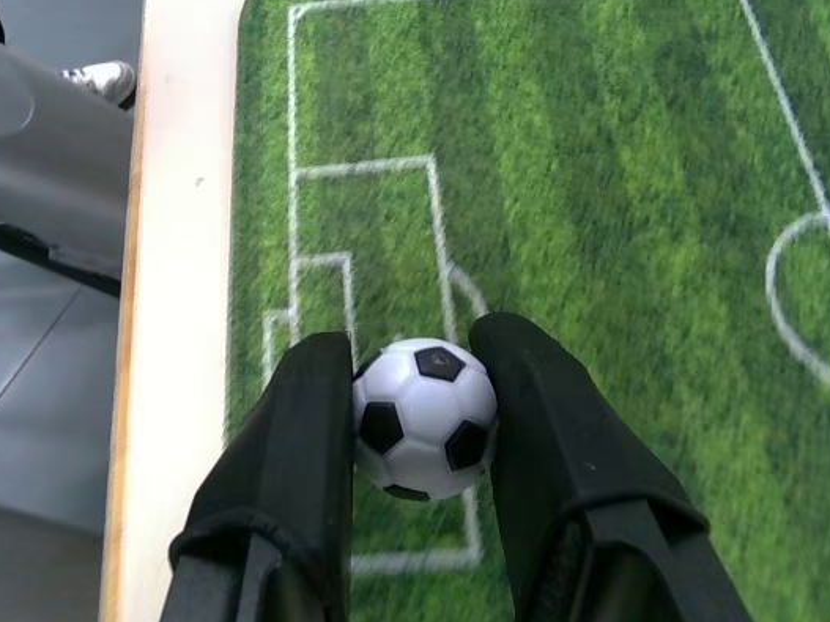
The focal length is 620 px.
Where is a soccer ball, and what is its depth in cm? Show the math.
Position in the image: (427, 416)
Edge pixels: (425, 339), (425, 499)
Size in the image = 499 - 339 = 160 px
Physical size ≈ 2.2 cm
Distance from the camera = focal length × physical size / size in the image = 620 × 2.2 / 160 = 8.5 cm
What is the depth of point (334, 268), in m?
0.132
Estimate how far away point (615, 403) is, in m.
0.117
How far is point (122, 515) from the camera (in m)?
0.116
